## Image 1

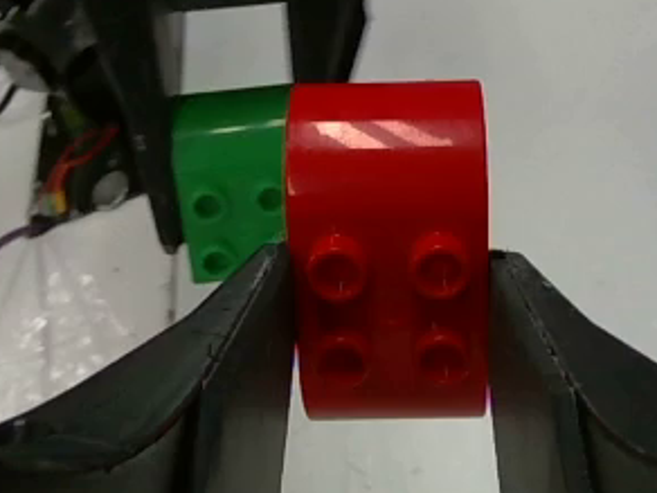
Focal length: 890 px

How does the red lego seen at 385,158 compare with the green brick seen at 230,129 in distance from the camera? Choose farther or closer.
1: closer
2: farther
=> 1
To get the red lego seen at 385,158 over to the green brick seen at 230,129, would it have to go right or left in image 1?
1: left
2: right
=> 1
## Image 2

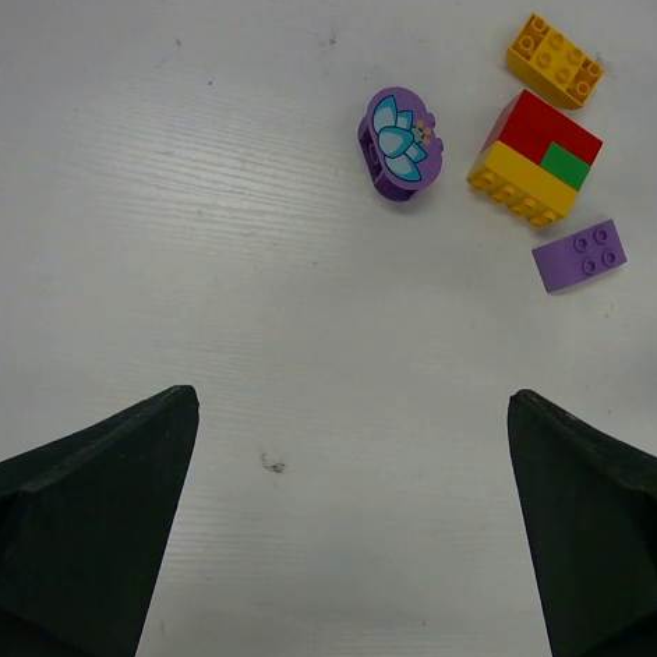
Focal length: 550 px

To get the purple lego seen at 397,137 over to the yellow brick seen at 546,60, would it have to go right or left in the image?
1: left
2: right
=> 2
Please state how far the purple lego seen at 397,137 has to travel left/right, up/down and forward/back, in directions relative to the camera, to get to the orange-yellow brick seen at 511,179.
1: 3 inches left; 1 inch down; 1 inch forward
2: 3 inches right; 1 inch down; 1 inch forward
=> 2
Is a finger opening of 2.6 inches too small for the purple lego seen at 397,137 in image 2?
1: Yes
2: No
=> 2
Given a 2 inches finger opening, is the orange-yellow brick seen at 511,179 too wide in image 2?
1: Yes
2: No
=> 2
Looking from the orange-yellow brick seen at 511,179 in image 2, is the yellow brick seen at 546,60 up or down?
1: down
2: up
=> 2
